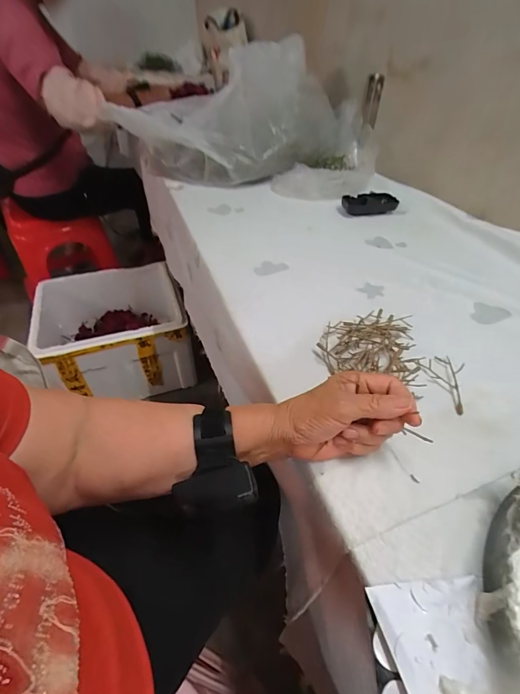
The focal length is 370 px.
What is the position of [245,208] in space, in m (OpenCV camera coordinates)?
(-0.029, -0.275, 0.728)

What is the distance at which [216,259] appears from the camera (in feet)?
1.958

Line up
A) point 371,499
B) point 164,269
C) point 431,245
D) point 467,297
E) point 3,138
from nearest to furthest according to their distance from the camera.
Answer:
point 371,499 → point 467,297 → point 431,245 → point 3,138 → point 164,269

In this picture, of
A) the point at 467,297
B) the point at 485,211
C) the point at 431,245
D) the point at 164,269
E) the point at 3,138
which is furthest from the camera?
the point at 164,269

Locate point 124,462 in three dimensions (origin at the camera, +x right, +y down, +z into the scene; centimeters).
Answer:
(-11.5, 9.8, 31.1)

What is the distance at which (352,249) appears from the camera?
63.1 cm

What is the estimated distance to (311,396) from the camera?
1.105ft

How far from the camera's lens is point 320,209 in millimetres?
742

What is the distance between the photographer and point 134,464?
0.312 meters

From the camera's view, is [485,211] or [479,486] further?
[485,211]

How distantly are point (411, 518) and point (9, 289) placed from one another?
2002 mm

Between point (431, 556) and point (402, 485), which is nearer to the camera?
point (431, 556)

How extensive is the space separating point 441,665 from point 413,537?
82 millimetres

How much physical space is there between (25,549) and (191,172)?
2.464 feet

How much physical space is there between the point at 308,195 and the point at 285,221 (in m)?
0.092

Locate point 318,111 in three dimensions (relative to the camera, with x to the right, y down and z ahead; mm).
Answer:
(132, -530, 823)

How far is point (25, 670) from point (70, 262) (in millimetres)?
1735

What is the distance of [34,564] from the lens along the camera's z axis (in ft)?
0.673

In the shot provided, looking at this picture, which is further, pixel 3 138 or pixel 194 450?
pixel 3 138

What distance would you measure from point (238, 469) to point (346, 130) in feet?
2.557

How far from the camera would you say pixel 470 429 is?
382mm

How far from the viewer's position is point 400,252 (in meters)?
0.634

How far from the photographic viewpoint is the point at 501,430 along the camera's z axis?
1.258ft
